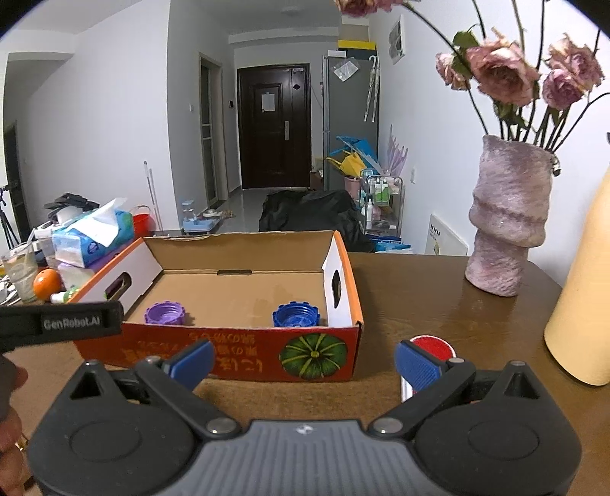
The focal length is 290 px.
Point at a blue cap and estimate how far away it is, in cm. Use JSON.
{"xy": [295, 314], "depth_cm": 33.4}
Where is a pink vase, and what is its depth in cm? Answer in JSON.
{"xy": [509, 212], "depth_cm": 31.1}
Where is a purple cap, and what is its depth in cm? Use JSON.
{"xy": [162, 314], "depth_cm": 33.6}
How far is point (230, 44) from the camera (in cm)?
324.2
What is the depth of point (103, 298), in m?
0.30
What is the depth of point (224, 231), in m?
2.77
